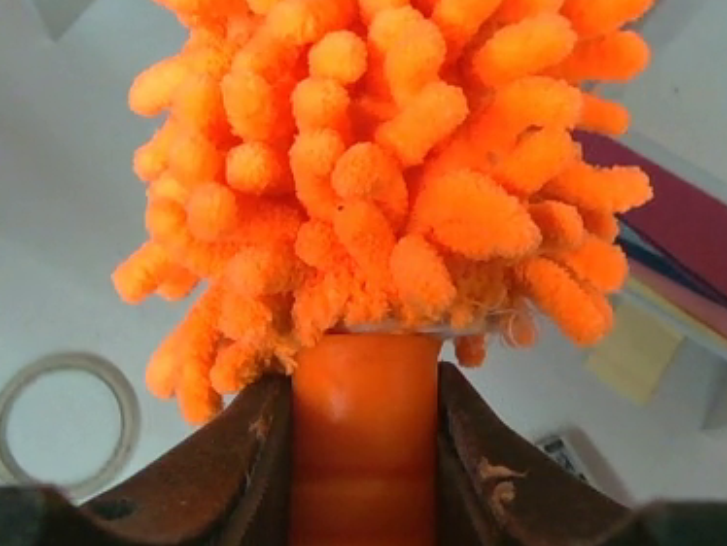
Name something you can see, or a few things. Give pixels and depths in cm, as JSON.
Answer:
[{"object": "duster", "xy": [389, 61], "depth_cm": 11.2}]

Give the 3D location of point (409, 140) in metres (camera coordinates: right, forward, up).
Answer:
(0.007, 0.112, 0.019)

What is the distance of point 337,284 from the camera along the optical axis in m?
0.117

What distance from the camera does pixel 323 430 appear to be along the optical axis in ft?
0.385

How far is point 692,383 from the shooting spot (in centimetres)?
53.5

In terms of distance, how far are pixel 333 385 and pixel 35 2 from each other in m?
0.532

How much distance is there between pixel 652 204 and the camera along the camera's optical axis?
1.407 ft

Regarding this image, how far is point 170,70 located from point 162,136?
0.011 meters

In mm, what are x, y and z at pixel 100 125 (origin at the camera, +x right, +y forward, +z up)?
(-194, 570, 109)

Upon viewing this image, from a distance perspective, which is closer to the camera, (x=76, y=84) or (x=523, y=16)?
(x=523, y=16)

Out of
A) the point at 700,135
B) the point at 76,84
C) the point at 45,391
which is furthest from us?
the point at 76,84

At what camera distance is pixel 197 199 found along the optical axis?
11.4 centimetres

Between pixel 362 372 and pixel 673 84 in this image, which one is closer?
pixel 362 372

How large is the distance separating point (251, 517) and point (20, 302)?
0.497 metres

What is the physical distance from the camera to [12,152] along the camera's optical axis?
55.9 cm

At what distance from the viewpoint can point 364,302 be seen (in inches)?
4.58

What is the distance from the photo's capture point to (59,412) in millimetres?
498

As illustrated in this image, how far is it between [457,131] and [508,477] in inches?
2.22
